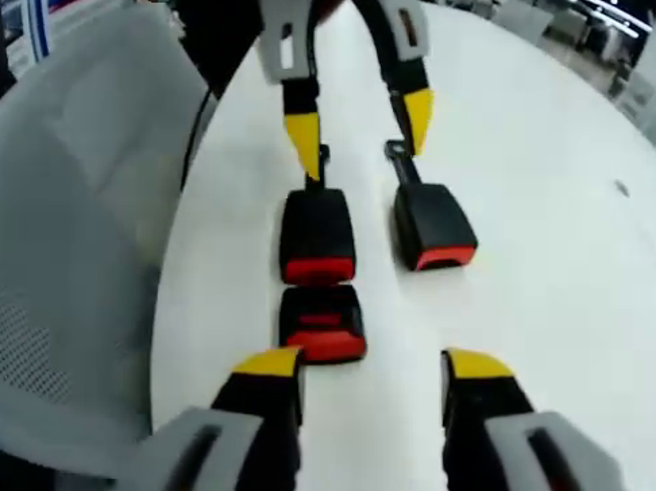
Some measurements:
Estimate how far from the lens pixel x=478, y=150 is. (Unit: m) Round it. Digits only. 0.29
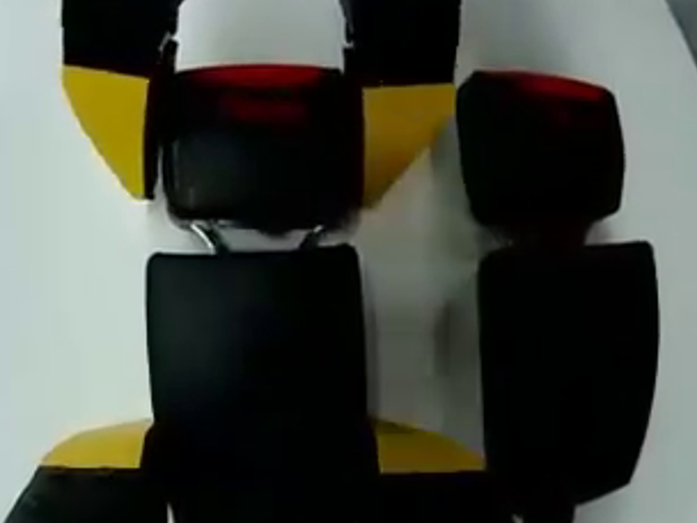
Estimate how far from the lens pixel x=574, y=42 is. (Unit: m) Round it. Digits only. 0.17
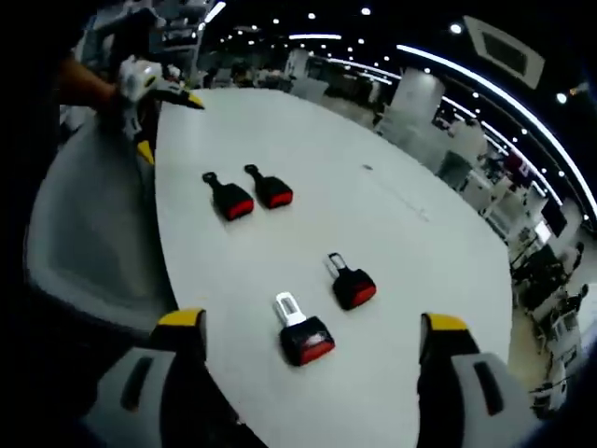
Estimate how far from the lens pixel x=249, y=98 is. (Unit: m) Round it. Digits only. 1.26
